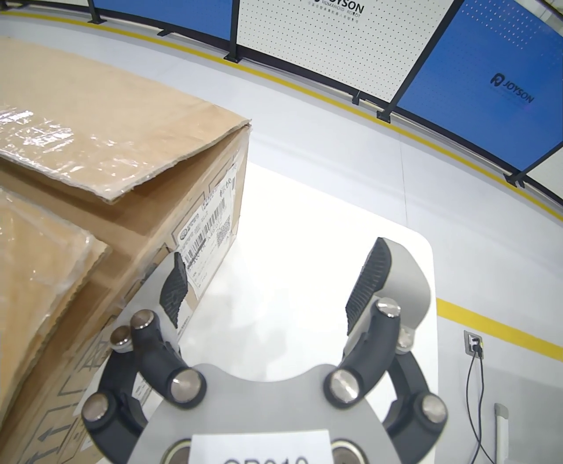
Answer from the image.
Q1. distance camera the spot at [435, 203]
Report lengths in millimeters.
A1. 1437 millimeters

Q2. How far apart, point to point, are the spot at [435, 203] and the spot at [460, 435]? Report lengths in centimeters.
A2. 126.8 centimeters

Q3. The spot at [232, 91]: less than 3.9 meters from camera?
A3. yep

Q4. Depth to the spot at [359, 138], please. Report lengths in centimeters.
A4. 163.3 centimeters

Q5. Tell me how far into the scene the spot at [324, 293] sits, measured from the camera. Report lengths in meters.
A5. 0.277 meters

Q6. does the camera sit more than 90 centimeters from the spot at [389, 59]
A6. yep

